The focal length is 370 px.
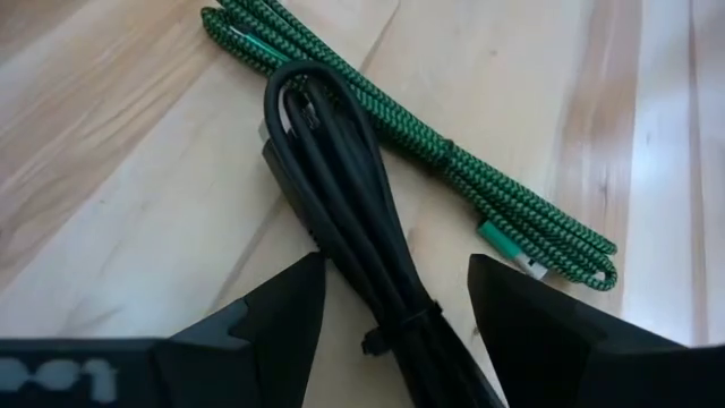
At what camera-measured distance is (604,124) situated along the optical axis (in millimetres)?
163

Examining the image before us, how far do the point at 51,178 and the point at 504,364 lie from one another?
12.0cm

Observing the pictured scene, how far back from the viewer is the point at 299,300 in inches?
3.23

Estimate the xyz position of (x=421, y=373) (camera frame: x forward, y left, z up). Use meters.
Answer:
(0.090, -0.014, -0.041)

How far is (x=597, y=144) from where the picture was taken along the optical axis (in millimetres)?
156

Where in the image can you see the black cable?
(340, 203)

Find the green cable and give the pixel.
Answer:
[452, 158]

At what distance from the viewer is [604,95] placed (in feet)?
0.56

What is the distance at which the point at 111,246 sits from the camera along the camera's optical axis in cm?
9.1

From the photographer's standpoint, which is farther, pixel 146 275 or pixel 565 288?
pixel 565 288

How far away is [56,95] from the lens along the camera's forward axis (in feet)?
0.32

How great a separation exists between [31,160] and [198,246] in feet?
0.15

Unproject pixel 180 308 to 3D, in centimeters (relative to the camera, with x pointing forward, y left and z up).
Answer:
(9.1, 4.6, -2.5)

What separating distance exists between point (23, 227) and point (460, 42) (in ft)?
0.51

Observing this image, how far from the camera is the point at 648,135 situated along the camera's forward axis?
16.9 cm

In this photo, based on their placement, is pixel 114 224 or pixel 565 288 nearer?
pixel 114 224

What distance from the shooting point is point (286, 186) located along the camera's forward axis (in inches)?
3.93
